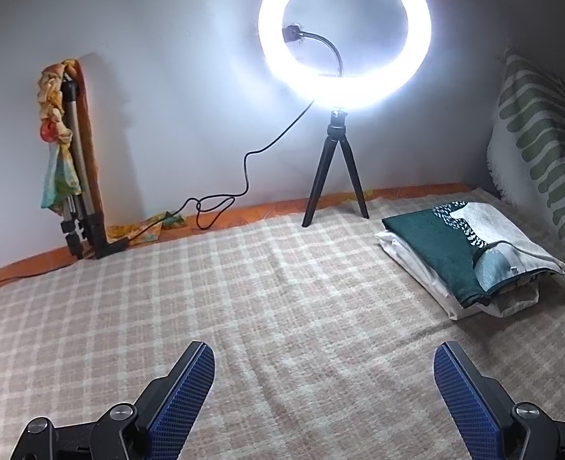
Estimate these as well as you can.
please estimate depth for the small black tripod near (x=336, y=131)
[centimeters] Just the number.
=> 52.4
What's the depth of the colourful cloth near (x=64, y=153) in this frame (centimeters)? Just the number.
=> 41.1
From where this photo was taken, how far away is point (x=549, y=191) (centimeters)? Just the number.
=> 58.9
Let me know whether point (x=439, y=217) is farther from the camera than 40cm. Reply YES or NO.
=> YES
